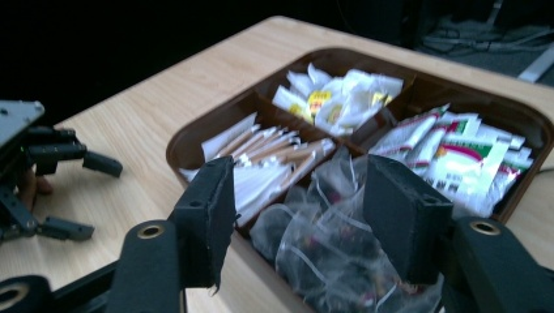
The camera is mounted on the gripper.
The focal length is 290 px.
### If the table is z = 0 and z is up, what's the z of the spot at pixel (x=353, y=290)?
~5.3 cm

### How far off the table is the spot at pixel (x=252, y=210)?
~5.0 cm

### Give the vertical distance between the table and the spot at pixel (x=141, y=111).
~0.0 cm

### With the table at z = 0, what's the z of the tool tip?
~15.0 cm

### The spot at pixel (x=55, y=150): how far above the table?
~6.1 cm

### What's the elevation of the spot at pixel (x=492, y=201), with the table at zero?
~5.0 cm

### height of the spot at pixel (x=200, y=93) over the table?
~0.0 cm

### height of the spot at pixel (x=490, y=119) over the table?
~3.8 cm

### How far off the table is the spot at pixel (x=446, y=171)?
~4.7 cm

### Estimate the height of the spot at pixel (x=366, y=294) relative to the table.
~5.2 cm

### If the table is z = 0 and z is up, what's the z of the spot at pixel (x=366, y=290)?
~5.1 cm

